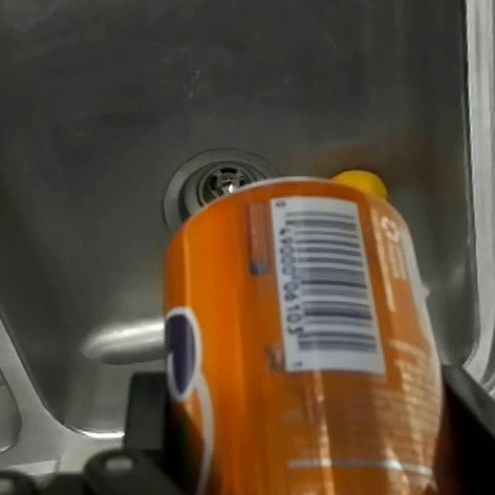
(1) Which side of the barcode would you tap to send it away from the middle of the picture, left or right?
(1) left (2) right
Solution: 1
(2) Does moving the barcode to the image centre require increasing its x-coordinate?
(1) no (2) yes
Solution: 1
